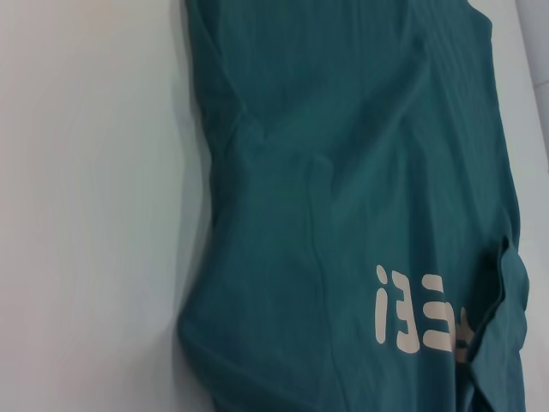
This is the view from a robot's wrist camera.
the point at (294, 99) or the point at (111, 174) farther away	point at (294, 99)
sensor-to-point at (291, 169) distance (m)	0.277
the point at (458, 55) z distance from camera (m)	0.607
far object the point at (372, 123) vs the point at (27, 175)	point at (372, 123)
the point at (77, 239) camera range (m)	0.186
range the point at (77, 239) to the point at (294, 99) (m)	0.171
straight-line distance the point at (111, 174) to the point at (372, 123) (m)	0.233
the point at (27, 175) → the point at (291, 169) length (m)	0.136
